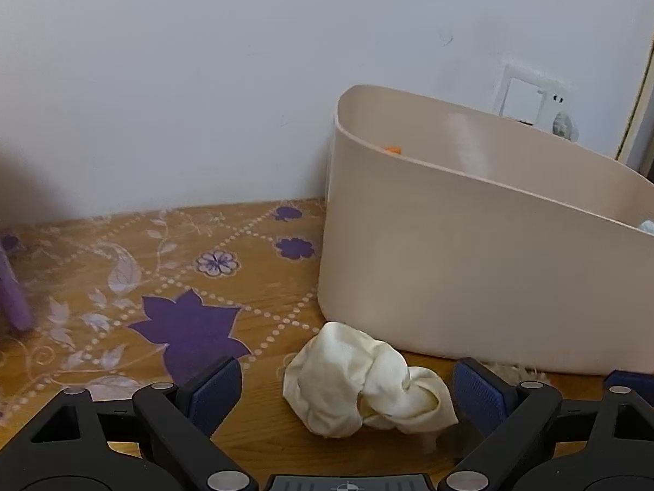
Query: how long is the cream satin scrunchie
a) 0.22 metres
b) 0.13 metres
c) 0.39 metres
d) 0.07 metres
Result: d
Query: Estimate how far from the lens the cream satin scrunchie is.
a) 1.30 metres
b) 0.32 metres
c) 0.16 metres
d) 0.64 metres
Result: c
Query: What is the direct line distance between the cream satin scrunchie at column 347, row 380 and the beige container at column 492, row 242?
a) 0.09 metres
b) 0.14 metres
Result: a
